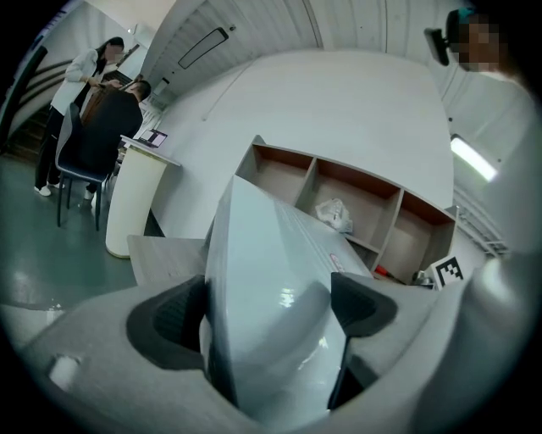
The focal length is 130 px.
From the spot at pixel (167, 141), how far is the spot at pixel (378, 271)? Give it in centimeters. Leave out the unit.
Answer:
275.1
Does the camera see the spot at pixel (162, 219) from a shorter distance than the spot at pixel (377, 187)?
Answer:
no
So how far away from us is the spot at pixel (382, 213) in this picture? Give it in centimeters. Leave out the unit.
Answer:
39.7
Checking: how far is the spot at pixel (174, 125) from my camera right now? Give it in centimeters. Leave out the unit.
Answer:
158.9
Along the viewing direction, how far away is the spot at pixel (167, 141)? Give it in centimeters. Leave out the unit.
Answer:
153.7
